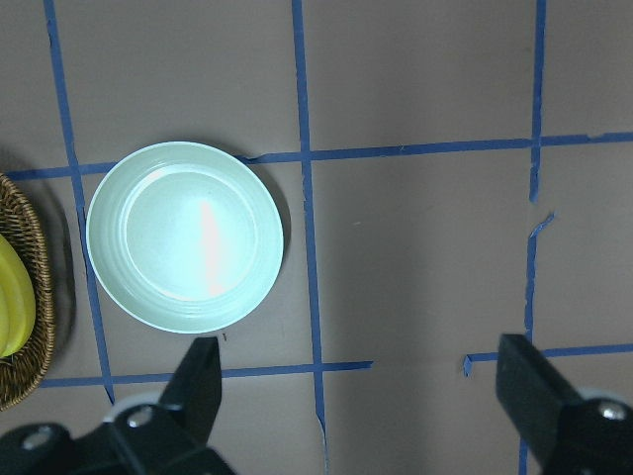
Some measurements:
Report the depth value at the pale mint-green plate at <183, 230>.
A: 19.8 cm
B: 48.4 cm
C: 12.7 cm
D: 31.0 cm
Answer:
B
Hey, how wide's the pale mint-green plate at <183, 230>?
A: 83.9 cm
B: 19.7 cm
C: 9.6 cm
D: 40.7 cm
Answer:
B
